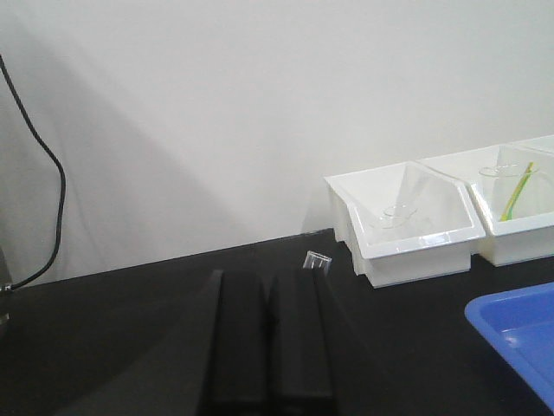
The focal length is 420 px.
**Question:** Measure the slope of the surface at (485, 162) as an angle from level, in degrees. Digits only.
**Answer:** 85

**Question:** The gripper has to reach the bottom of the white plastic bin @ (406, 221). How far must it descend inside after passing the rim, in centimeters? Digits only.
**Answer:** 9.8

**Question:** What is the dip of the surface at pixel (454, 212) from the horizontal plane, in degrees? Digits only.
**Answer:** 76

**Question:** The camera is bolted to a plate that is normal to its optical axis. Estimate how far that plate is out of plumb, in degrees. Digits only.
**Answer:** 16

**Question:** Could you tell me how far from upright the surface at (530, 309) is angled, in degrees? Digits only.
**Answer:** 15

